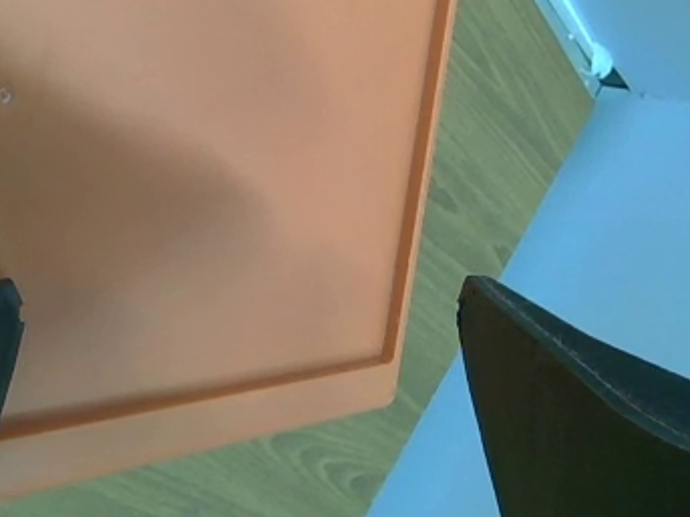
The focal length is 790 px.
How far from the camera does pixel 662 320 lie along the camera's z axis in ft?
1.633

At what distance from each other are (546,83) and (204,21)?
14.86 inches

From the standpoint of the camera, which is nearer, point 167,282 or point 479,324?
point 479,324

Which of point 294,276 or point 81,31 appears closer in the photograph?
point 81,31

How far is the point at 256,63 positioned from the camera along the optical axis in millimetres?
170

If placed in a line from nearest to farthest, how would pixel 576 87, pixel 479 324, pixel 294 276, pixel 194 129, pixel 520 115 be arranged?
pixel 479 324, pixel 194 129, pixel 294 276, pixel 520 115, pixel 576 87

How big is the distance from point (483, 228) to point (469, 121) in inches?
2.80

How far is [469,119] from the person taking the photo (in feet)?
1.495

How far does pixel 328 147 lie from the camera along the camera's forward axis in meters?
0.191

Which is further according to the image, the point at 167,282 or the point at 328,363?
the point at 328,363

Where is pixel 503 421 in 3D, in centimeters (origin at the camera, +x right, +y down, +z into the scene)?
(2.4, 2.5, 12.8)

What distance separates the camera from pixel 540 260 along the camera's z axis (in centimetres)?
54.4

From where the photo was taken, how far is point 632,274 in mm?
521

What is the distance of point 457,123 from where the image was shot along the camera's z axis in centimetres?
44.8

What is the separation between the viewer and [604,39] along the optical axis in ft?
1.747

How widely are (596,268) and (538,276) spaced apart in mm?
37

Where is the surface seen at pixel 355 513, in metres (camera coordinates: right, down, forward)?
(0.005, 0.150, 0.481)

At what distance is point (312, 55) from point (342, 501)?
34.5cm

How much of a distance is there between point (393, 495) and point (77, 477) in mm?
358

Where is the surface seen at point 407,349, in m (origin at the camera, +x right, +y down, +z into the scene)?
(0.035, 0.052, 0.473)

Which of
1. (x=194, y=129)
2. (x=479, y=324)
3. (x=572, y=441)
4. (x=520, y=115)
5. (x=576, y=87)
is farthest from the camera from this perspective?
(x=576, y=87)

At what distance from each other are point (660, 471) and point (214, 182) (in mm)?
115

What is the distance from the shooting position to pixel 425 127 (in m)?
0.209
